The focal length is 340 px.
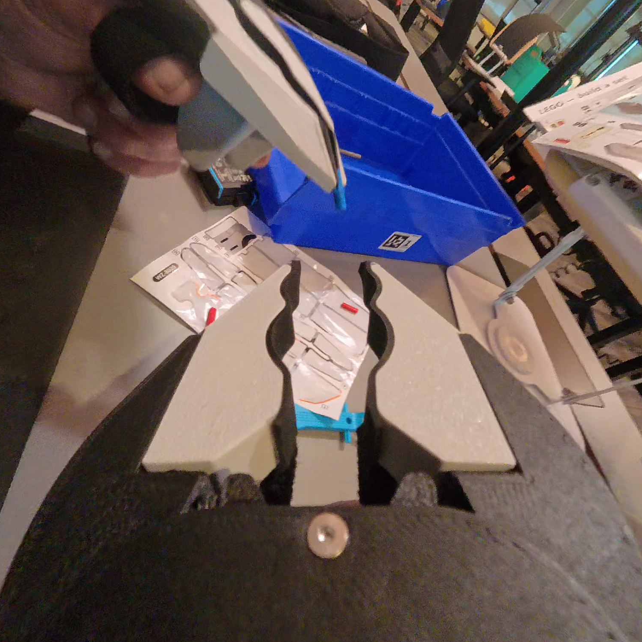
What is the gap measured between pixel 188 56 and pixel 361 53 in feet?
2.479

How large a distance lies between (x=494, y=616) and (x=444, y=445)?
0.026 m

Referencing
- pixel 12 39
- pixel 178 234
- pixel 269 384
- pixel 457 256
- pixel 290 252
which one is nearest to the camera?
pixel 269 384

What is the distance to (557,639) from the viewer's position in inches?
1.67

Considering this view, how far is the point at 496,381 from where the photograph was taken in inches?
3.13

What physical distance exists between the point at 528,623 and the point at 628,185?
0.397 metres

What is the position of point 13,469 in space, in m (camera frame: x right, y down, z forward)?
(-0.132, 0.063, 0.158)

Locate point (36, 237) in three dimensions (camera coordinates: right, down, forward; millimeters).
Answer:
(-158, -48, 195)

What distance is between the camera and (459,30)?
206.9 cm

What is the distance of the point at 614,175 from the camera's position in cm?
30.7

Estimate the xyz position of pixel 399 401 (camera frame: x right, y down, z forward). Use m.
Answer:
(0.017, 0.017, 0.075)

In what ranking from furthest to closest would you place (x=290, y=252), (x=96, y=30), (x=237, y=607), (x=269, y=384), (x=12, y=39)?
(x=290, y=252)
(x=12, y=39)
(x=96, y=30)
(x=269, y=384)
(x=237, y=607)

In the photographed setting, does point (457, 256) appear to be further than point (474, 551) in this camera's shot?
Yes

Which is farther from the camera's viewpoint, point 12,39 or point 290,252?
point 290,252

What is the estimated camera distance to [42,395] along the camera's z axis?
17.4 cm

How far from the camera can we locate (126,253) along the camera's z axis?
0.779ft

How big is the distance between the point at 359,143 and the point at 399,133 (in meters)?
0.060

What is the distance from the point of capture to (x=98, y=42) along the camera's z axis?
127 millimetres

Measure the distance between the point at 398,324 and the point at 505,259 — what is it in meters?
0.553

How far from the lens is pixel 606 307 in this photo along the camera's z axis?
271.1cm

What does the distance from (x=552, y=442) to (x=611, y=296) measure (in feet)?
6.426

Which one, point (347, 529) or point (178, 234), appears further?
point (178, 234)

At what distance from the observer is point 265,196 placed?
0.288 m
